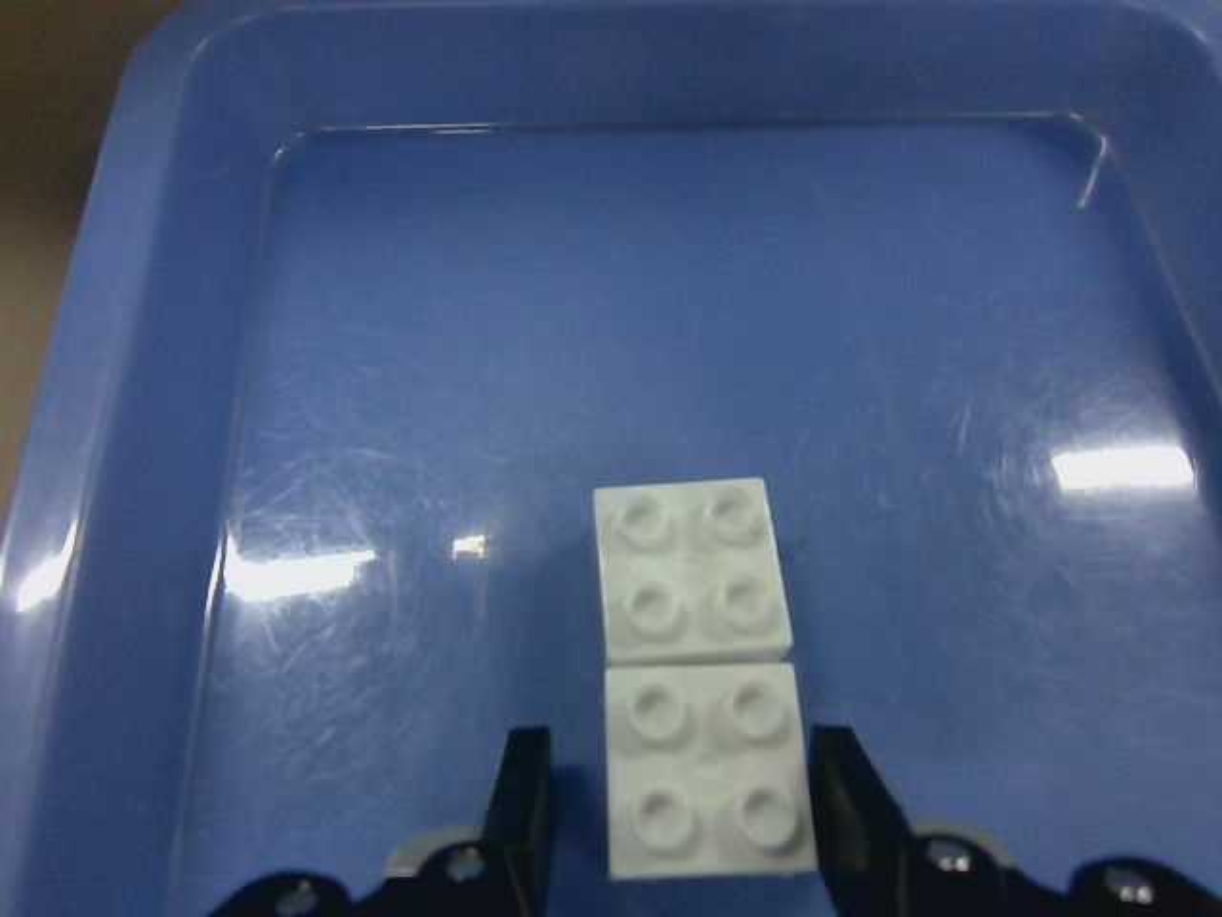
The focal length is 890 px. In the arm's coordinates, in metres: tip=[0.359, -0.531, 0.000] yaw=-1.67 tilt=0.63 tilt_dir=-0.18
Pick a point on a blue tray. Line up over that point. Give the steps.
Blue tray: pixel (172, 478)
Where the gripper would land: (680, 778)
Gap right in the image: about -0.097 m
Gap up in the image: about 0.053 m
Image right, in the arm's axes = (cos(yaw), sin(yaw)) = (cos(-1.67), sin(-1.67)) = (-0.099, -0.995)
Image up, in the arm's axes = (-sin(yaw), cos(yaw)) = (0.995, -0.099)
Move = gap right * image right + gap up * image up = -0.097 * (-0.099, -0.995) + 0.053 * (0.995, -0.099) = (0.062, 0.091) m
New position = tip + move = (0.359, -0.531) + (0.062, 0.091) = (0.421, -0.440) m
Length of the move = sqrt(0.062^2 + 0.091^2) = 0.110 m
Lined up before moving (within 0.02 m)? 0.110 >= 0.02, so no
